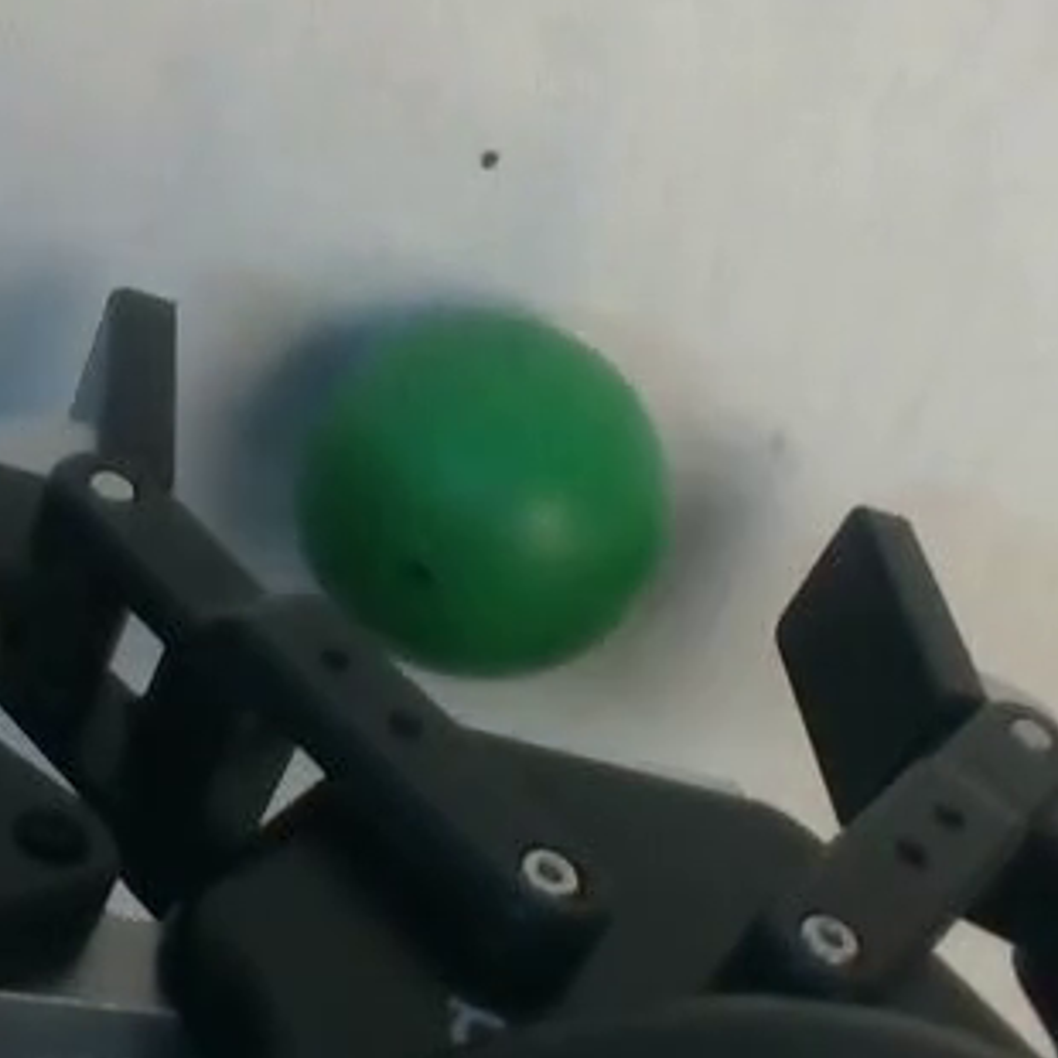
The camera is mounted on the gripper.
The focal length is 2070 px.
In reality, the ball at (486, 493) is 0.044 meters wide.
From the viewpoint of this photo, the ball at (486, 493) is 0.233 meters away.
